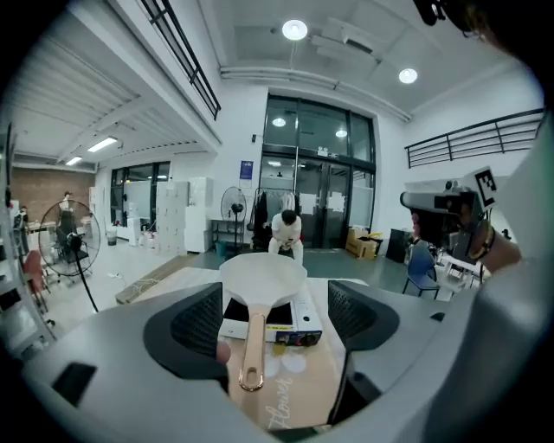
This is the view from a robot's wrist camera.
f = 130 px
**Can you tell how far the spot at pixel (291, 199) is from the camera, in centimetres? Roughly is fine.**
299 cm from the camera.

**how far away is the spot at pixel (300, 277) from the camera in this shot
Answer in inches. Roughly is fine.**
That's 17 in.

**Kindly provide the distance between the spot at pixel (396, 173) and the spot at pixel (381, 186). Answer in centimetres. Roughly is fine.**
Close to 98 cm.

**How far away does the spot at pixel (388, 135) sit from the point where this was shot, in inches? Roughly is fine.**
Depth: 132 in.

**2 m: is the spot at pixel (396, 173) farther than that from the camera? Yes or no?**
Yes.

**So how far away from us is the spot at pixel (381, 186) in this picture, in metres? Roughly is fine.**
Close to 3.48 m.

